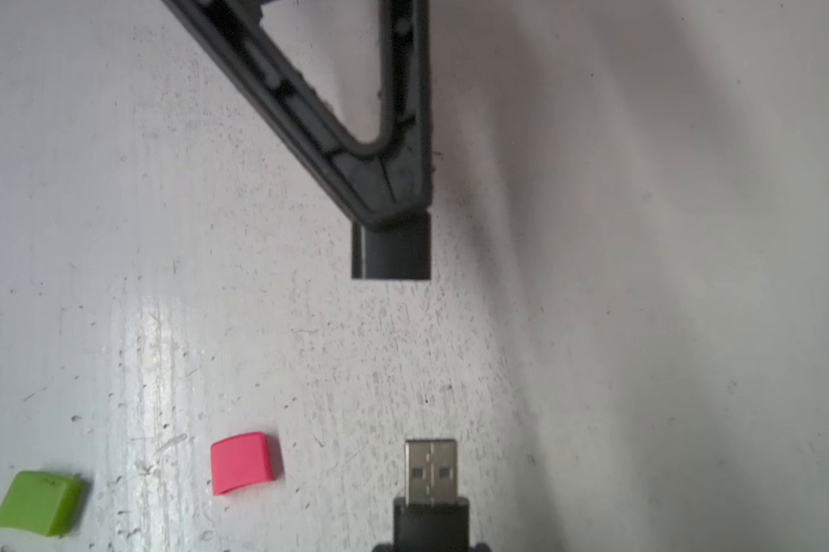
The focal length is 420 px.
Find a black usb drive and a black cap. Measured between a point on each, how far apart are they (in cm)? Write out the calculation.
Black usb drive: pixel (429, 527), depth ≈ 9.2 cm
Black cap: pixel (390, 252), depth ≈ 8.3 cm
Offset in the image plane ≈ 5.5 cm
Depth offset = 9.2 − 8.3 = 0.9 cm
Straight-line distance = √(offset in the image plane² + depth offset²) = √(5.5² + 0.9²) = 5.6 cm
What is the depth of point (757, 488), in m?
0.171
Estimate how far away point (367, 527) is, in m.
0.153
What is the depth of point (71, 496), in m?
0.143
